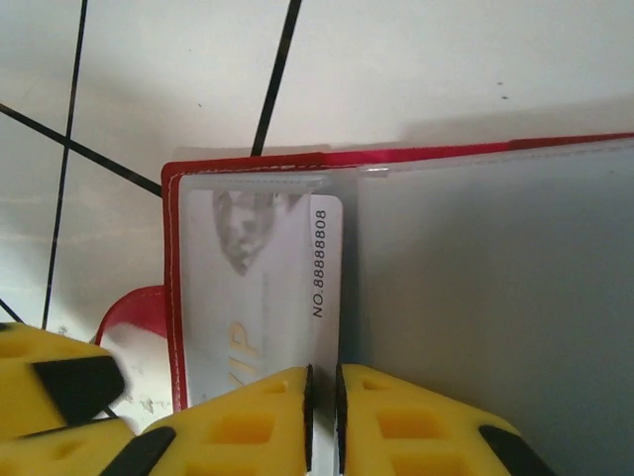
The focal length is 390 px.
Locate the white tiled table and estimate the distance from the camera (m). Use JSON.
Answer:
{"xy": [446, 59], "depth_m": 0.084}

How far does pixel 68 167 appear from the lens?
165mm

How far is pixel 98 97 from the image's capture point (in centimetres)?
15.0

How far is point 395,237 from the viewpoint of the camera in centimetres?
8.7

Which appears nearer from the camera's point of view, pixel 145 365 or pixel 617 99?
pixel 617 99

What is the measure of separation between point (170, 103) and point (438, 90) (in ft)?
0.289

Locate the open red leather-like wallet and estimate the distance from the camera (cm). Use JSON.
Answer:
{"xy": [248, 163], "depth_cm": 11.4}

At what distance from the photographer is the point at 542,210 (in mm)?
72

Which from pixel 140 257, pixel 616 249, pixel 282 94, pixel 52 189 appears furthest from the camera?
pixel 52 189

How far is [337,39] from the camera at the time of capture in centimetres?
9.7

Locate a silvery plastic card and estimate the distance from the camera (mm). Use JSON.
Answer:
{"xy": [260, 297], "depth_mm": 103}

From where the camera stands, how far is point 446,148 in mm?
86

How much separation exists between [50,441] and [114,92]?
0.385 ft

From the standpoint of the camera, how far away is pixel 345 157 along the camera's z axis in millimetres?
98

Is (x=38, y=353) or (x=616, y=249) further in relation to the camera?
(x=38, y=353)

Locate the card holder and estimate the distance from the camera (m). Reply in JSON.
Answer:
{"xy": [475, 297], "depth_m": 0.079}

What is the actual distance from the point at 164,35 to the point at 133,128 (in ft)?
0.112

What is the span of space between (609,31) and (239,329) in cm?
10.5

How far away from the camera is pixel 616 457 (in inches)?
2.71

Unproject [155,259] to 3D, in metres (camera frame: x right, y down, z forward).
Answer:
(-0.058, 0.006, 0.140)

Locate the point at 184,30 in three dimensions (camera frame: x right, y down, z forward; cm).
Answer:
(-4.2, -6.7, 12.3)
